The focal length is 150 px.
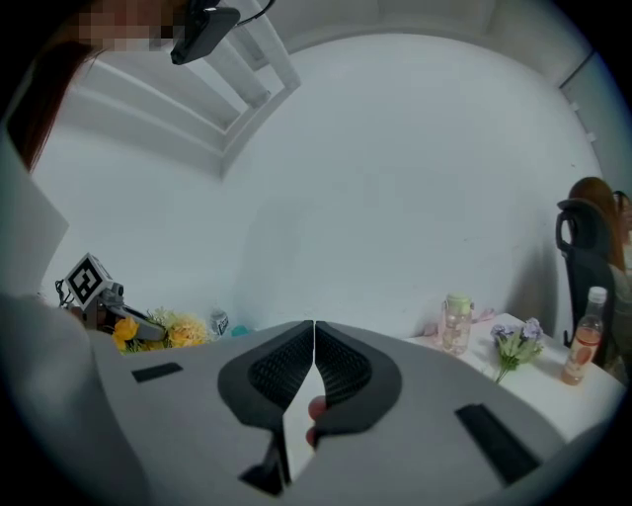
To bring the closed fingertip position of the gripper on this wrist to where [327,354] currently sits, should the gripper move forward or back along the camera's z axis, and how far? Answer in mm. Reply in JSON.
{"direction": "back", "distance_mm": 21}

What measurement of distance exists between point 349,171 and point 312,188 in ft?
0.473

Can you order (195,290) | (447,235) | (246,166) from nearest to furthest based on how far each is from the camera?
(447,235) → (195,290) → (246,166)

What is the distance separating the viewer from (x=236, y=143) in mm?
649

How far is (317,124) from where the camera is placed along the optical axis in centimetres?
52.0

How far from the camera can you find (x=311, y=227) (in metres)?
0.530

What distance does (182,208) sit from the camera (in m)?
0.471

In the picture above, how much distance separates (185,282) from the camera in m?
0.448

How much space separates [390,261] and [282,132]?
2.263 ft

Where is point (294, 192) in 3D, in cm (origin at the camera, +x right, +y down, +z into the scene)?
(-9.0, -20.7, 54.9)

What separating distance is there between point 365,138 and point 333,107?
0.229 meters

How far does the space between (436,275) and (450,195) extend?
0.274m

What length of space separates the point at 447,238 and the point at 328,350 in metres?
0.531

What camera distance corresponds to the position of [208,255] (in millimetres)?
574

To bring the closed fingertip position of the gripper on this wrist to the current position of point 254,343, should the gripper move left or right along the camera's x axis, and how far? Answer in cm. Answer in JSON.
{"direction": "left", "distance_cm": 2.8}

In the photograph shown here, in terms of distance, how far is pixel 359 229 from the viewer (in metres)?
0.483

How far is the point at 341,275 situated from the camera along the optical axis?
19.77 inches

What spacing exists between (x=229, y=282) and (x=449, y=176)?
3.301 ft

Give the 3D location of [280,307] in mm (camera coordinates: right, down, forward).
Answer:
(-151, 248, 570)

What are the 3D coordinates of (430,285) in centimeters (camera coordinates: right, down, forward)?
(36.8, 12.7, 41.8)

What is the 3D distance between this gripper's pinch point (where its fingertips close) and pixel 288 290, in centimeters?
47.8

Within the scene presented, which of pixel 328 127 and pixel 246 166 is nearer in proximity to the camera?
pixel 328 127

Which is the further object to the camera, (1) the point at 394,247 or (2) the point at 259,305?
(2) the point at 259,305

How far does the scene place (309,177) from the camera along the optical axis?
531 mm

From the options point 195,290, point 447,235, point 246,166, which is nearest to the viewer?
point 447,235

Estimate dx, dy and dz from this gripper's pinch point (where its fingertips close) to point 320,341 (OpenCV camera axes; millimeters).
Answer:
(8, 13, -13)
